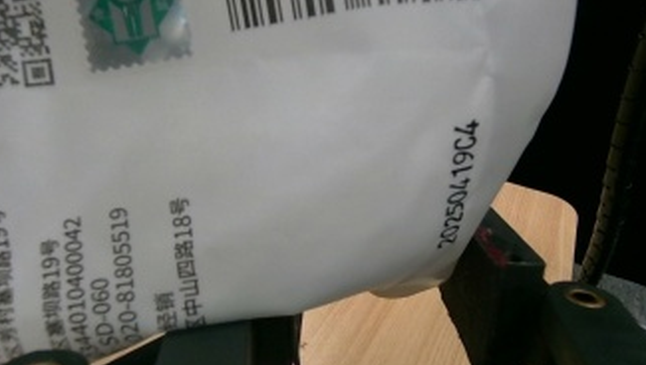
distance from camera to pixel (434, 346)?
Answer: 22.0cm
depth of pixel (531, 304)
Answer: 7.0cm
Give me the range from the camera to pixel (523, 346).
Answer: 7.2cm
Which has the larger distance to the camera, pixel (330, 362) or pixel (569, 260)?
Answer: Pixel (569, 260)
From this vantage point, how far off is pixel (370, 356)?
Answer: 21.3cm
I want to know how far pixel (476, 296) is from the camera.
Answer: 7.7cm
